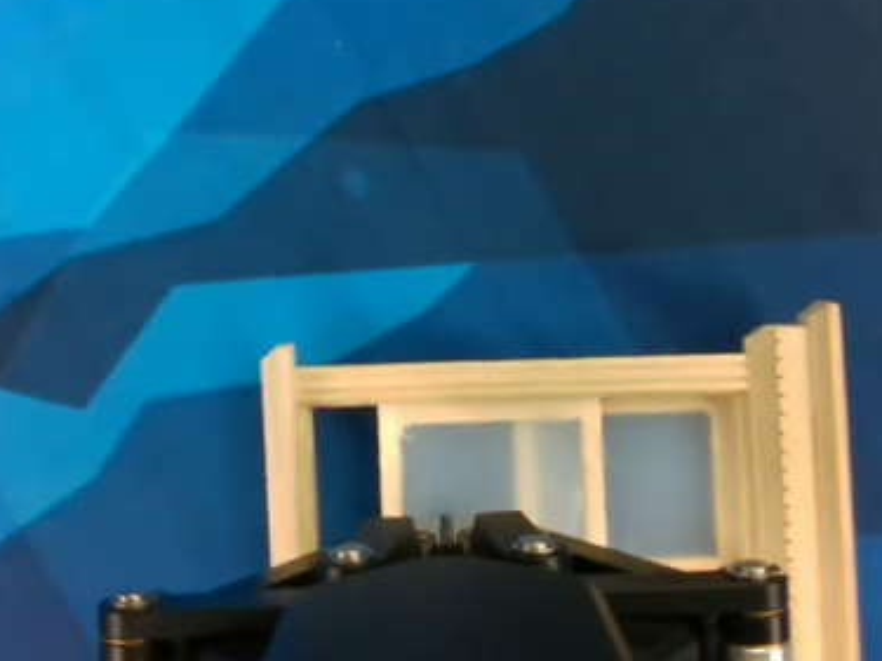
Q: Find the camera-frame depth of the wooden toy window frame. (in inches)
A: about 10.7 inches
